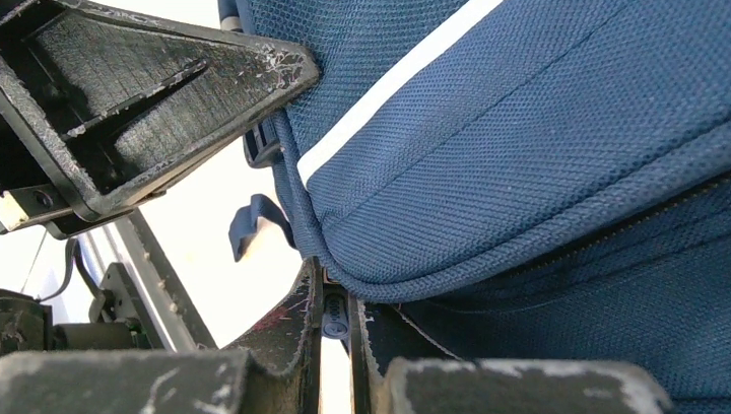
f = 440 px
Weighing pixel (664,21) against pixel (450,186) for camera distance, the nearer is pixel (664,21).
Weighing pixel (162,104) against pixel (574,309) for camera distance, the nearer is pixel (574,309).
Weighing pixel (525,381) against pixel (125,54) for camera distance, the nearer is pixel (525,381).
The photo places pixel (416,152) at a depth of 10 cm.
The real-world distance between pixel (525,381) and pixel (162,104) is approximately 14 cm.
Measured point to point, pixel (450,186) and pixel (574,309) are 4 cm apart.
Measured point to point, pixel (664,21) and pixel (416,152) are 5 cm apart.
